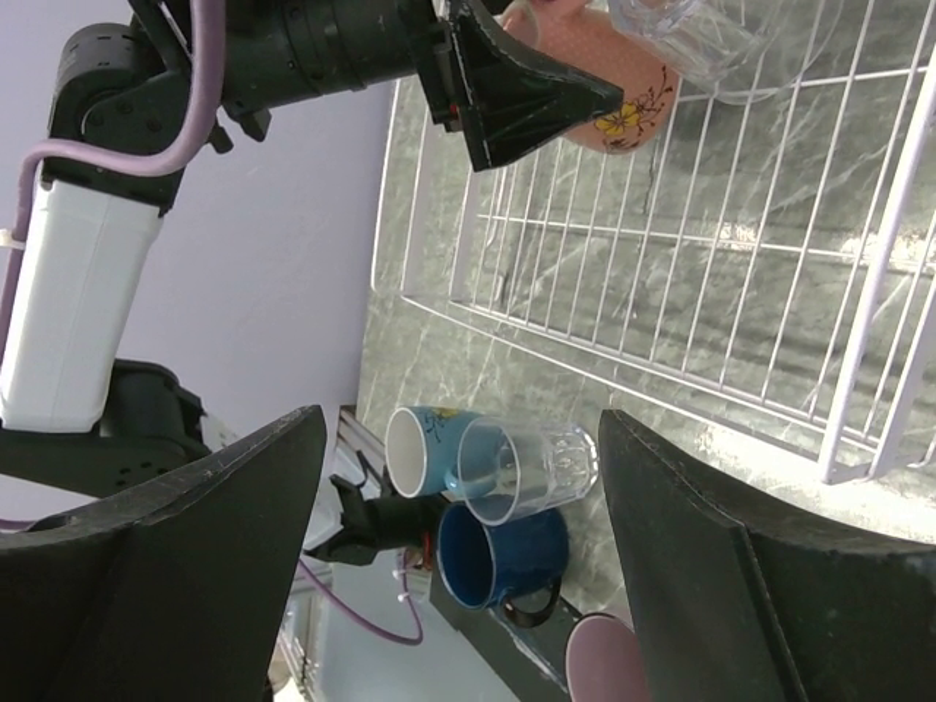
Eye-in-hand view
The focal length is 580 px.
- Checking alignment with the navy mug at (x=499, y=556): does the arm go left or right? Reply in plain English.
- The navy mug at (x=499, y=556)? right.
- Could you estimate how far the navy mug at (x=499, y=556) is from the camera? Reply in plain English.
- Somewhere near 45.6cm.
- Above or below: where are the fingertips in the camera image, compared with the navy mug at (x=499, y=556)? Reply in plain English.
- The fingertips appear above the navy mug at (x=499, y=556) in the camera image.
